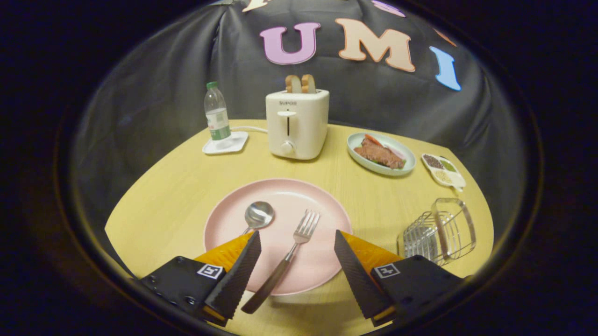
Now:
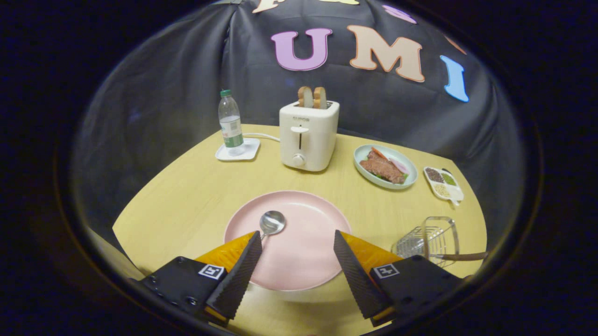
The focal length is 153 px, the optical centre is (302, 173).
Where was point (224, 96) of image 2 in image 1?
[210, 88]
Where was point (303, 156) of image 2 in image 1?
[292, 142]
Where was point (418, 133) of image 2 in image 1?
[412, 121]
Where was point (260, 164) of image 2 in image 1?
[248, 156]
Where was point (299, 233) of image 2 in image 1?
[290, 225]
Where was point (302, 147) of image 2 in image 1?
[290, 134]
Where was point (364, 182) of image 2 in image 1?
[360, 170]
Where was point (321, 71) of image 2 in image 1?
[310, 64]
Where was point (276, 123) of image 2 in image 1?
[265, 114]
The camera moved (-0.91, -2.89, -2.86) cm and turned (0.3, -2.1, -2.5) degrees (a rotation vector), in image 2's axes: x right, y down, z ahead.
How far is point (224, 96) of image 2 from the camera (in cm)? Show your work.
In image 1: (210, 88)
Lens distortion: too large to triangulate
Depth: about 33.5 cm
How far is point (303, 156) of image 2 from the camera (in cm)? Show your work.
In image 1: (292, 142)
Lens distortion: too large to triangulate
Depth: about 36.5 cm
